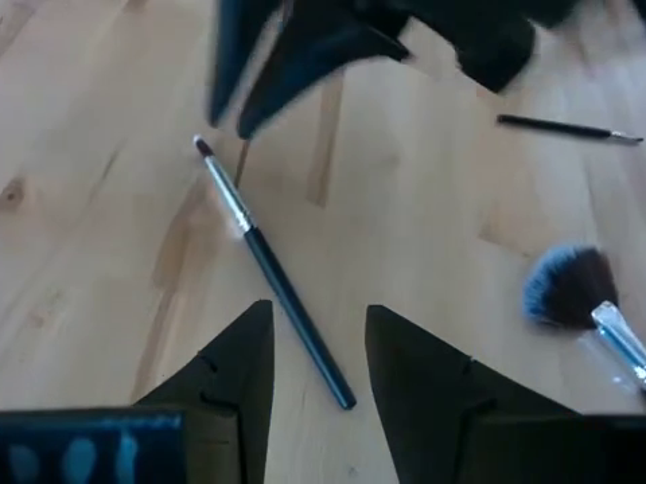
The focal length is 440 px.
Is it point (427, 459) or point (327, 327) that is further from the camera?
point (327, 327)

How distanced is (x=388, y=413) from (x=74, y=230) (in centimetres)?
13.3

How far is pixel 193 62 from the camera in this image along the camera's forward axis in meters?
0.225

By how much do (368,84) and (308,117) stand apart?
56 millimetres

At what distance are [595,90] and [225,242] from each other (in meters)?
0.348

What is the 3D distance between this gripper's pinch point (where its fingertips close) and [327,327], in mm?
70

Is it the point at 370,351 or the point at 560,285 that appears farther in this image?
the point at 560,285

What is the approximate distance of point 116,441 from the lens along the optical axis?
35 millimetres

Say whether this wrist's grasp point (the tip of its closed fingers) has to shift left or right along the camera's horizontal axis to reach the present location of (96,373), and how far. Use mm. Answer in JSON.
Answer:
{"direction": "left", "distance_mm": 75}

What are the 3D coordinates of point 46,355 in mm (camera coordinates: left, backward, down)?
(89, -132, 37)

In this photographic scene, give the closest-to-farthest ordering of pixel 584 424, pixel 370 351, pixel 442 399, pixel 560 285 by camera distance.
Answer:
pixel 584 424 < pixel 442 399 < pixel 370 351 < pixel 560 285

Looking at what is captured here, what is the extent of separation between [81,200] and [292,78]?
96mm

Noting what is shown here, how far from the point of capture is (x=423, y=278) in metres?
0.210

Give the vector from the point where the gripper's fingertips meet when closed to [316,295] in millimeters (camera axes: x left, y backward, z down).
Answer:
(4, -74, 2)

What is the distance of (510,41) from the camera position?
169mm

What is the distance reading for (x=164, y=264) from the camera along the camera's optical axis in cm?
16.5

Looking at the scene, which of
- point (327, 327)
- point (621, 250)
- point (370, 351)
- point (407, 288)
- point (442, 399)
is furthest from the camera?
point (621, 250)

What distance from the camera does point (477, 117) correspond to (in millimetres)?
294

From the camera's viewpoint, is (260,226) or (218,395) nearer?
(218,395)

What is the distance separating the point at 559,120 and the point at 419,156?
145mm

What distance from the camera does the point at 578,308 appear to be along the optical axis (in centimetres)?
23.0

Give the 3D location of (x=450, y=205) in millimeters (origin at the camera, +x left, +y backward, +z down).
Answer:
(-68, -244, -20)

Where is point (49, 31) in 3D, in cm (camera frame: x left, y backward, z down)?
(13.3, -20.1, -10.3)

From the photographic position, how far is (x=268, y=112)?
0.581 ft

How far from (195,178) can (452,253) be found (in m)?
0.132

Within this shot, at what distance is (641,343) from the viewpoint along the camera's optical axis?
23.5 cm

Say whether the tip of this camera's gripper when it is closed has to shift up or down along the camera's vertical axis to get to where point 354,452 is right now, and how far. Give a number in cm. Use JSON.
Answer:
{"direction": "down", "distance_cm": 5.5}
